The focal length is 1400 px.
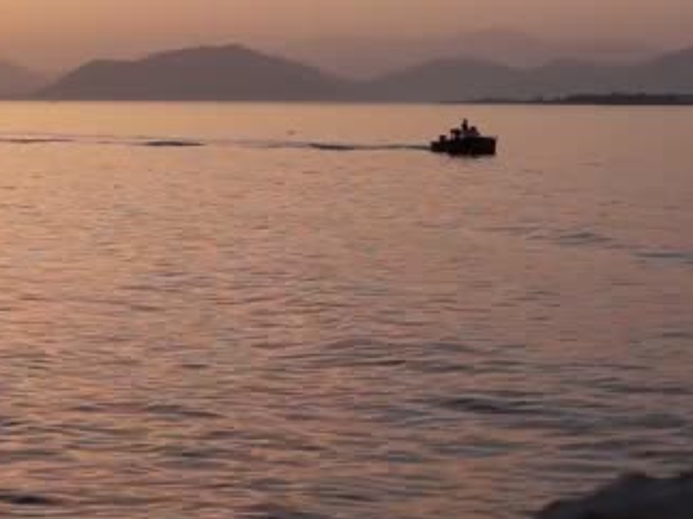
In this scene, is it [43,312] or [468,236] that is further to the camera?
[468,236]

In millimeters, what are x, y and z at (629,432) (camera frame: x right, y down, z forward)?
(3773, 2301, 18563)

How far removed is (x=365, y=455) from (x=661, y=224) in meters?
41.4

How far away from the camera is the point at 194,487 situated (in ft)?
51.8

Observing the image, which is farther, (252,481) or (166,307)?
(166,307)

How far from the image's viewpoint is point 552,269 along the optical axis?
40543 mm

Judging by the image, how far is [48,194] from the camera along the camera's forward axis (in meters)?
75.6

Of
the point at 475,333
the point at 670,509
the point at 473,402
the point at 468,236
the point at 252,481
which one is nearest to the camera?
the point at 670,509

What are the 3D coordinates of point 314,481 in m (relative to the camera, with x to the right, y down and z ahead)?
(-0.37, 2.54, 16.07)

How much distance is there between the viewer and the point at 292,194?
252 ft

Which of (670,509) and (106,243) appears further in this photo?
(106,243)

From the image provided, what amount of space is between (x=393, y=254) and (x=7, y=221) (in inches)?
747

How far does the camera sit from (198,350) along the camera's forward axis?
25.3m

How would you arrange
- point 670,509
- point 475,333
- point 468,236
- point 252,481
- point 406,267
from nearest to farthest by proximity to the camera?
1. point 670,509
2. point 252,481
3. point 475,333
4. point 406,267
5. point 468,236

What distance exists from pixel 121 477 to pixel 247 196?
59.4 meters

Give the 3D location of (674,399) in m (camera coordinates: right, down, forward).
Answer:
(4.90, 2.10, 20.78)

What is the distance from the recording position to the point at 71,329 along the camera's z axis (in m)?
27.9

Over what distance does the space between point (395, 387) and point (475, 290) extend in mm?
13240

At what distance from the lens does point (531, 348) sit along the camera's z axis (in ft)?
84.3

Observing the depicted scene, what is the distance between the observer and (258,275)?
126 feet

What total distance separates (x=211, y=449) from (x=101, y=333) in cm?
1034

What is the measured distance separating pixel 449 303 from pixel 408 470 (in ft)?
52.4

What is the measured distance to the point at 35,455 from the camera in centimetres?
1726
